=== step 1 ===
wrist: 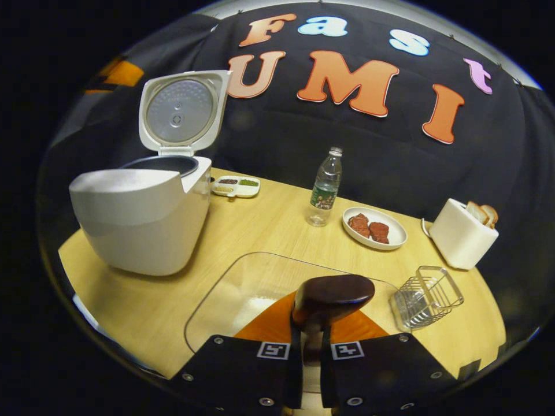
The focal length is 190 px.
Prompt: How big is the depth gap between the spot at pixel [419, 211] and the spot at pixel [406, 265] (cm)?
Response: 29.1

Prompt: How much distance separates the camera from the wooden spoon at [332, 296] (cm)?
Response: 5.9

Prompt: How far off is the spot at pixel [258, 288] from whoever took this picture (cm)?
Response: 26.0

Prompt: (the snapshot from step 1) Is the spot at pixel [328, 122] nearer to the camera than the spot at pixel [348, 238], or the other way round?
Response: spot at pixel [348, 238]

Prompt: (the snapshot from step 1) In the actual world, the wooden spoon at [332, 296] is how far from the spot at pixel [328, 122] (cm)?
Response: 69.7

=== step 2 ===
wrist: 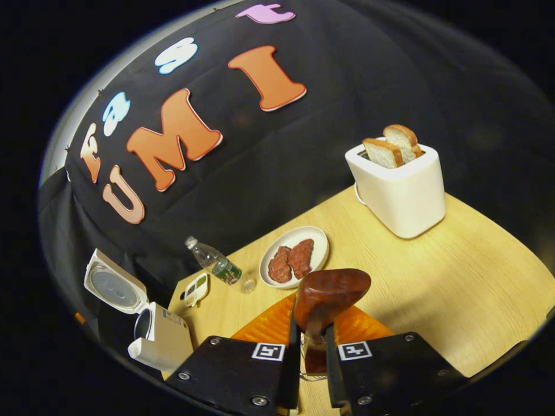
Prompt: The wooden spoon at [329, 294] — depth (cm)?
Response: 6.5

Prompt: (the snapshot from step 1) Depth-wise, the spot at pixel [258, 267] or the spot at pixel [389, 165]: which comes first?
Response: spot at pixel [258, 267]

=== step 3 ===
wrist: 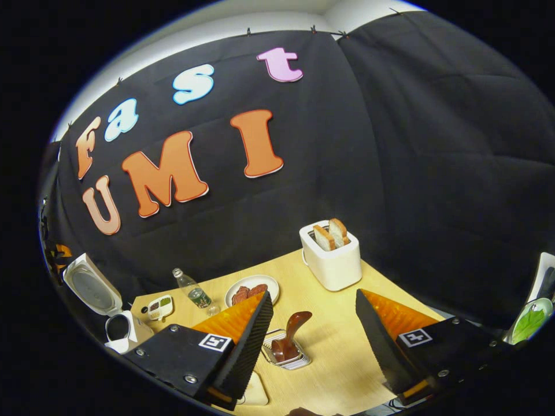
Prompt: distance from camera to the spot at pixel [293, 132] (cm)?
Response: 70.2

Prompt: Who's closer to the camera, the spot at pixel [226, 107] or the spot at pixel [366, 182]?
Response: spot at pixel [226, 107]

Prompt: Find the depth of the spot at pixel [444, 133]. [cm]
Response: 39.3

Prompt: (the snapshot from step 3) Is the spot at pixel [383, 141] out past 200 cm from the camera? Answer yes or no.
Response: no

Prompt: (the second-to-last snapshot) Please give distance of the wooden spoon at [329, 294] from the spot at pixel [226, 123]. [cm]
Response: 60.5

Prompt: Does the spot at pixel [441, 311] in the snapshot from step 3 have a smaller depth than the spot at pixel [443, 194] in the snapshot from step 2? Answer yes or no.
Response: no

